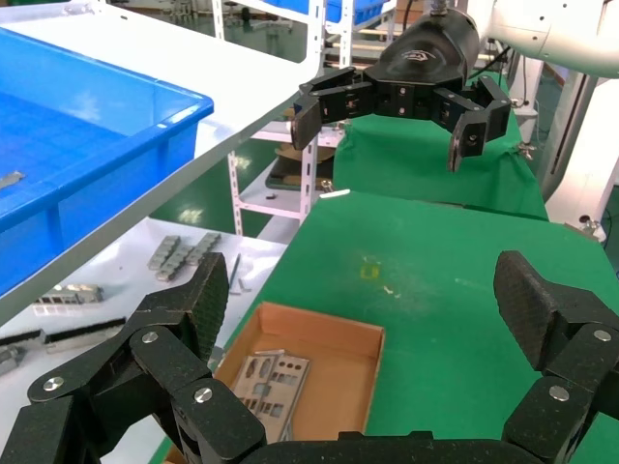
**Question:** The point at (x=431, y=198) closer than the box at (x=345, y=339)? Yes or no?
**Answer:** no

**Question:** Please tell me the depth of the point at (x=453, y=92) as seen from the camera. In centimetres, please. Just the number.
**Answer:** 30.0

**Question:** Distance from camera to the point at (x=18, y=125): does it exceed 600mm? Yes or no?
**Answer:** no

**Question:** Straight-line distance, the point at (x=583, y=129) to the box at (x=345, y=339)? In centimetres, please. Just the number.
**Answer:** 157.7

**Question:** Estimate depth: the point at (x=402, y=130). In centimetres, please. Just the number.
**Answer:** 138.4

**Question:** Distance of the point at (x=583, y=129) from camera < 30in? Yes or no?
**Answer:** no

